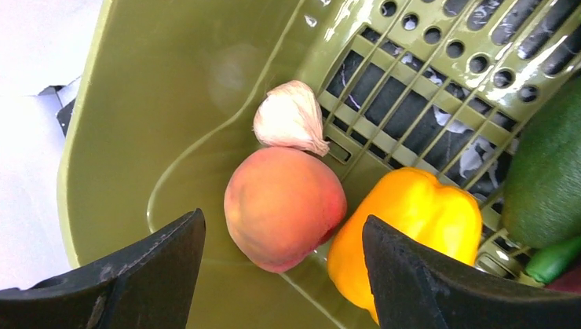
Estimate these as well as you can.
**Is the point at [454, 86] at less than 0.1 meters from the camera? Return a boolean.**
false

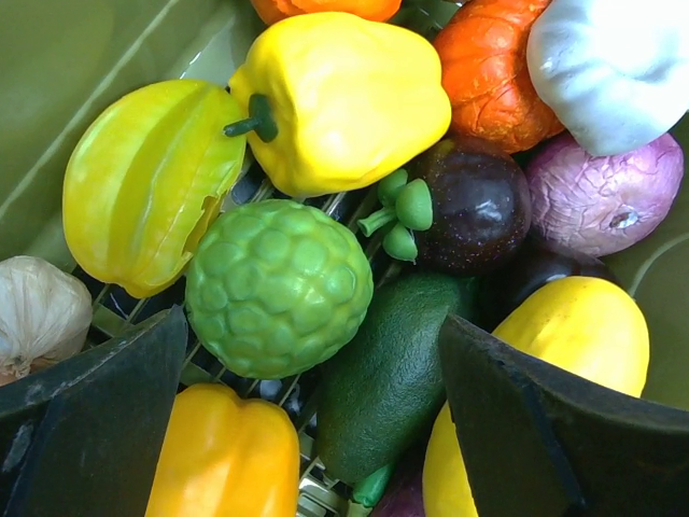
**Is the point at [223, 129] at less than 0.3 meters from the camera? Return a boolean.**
true

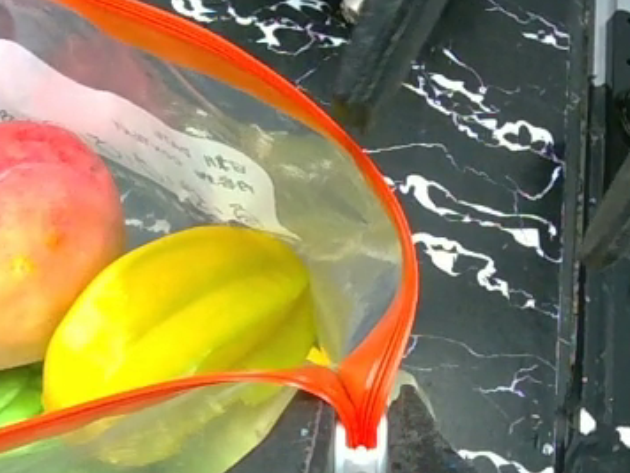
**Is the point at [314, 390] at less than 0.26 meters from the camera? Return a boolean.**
true

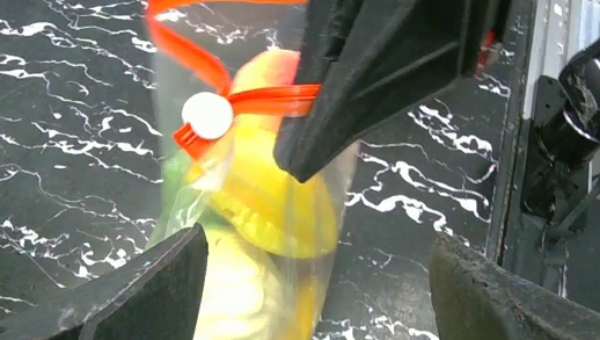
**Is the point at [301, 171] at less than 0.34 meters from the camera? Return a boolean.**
true

